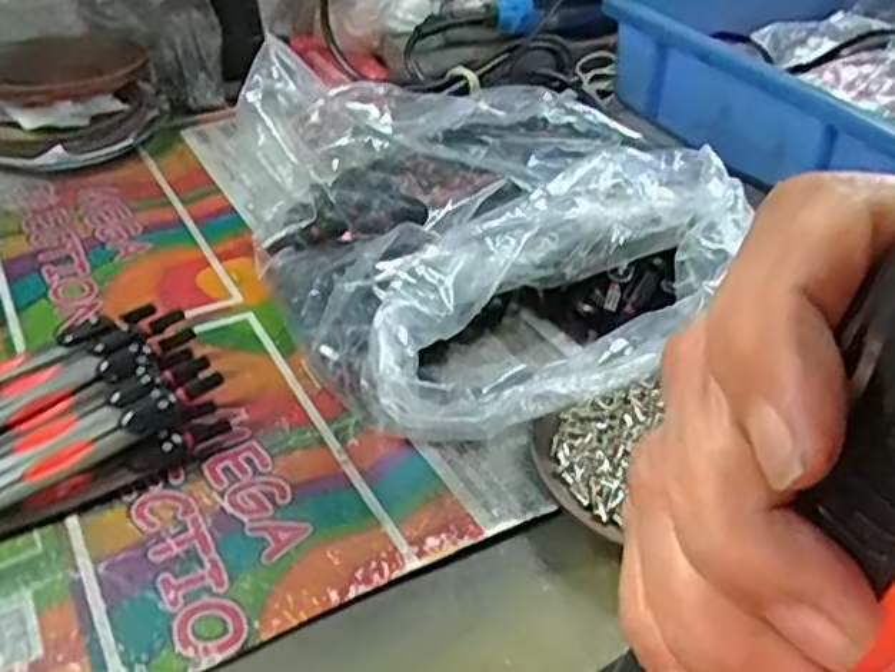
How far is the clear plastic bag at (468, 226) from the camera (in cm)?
44.5
